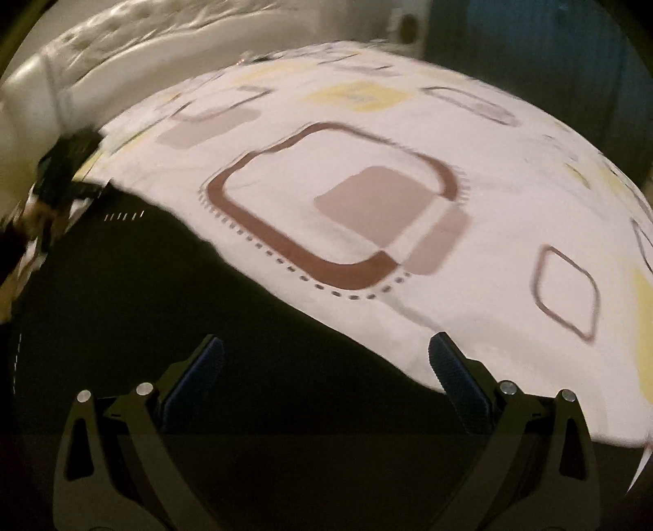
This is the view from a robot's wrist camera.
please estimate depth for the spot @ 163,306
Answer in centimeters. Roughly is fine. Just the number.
17
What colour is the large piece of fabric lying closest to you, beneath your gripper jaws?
The fabric closest to you is black.
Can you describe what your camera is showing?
Your gripper jaws are over a dark piece of fabric on a bed that has a white sheet with rounded square patterns and a padded headboard, with part of a hand and a black device at the left edge.
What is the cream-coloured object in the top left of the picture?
It is a padded, tufted headboard.
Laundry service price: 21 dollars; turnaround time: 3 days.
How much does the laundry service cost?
The laundry service costs 21 dollars.
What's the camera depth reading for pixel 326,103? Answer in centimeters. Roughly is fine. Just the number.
39
